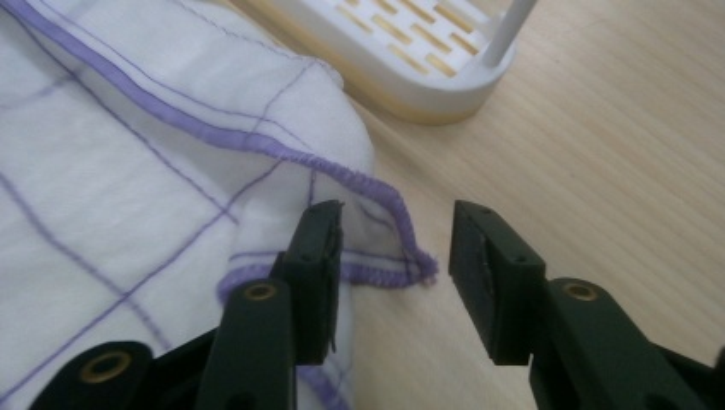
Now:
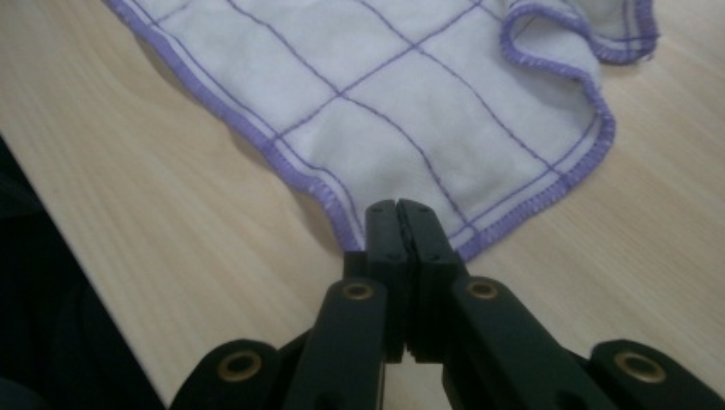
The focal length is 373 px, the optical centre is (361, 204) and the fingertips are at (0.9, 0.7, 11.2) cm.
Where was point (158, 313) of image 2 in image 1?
out of view
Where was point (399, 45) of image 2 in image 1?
[105, 298]
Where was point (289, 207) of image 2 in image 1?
out of view
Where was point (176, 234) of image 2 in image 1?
out of view
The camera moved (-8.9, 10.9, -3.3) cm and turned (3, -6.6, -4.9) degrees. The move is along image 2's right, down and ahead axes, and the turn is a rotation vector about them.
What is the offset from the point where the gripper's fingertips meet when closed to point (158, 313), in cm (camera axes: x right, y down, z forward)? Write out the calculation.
In image 1: out of view, so can't triangulate
Depth by eye ≈ 12.7 cm
Right of the camera = (x - centre x) × depth / focal length = (158 - 361) × 12.7 / 373 = -6.9 cm
Down from the camera = (y - centre y) × depth / focal length = (313 - 204) × 12.7 / 373 = 3.7 cm
Offset = (right, down, depth) - fingertips = (-6.9, 3.7, 12.7) - (0.9, 0.7, 11.2) = (-7.8, 3.0, 1.5) cm
Between the fingers? no
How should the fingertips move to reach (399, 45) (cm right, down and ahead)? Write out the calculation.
In image 1: (105, 298)
Lens distortion: small
Corrected for the turn = (105, 298) rotated by (-3, 6.6, 4.9) degrees = (154, 292)
Disparity in y = 292 - 45 = 247 px
Pixels from centre = 292 - 204 = 88 px
Depth = (focal length × move down - pixels from centre × move ahead) / disparity = (373 × 10.9 - 88 × (-3.3)) / 247 = (4065.7 - (-290.4)) / 247 = 4356.1 / 247 = 17.6 cm
Right of the camera = (x - centre x) × depth / focal length = (399 - 361) × 17.6 / 373 = 1.8 cm
Down from the camera = (y - centre y) × depth / focal length = (45 - 204) × 17.6 / 373 = -7.5 cm
Offset = (right, down, depth) - fingertips = (1.8, -7.5, 17.6) - (0.9, 0.7, 11.2) = (0.9, -8.2, 6.4) cm
Between the fingers? no
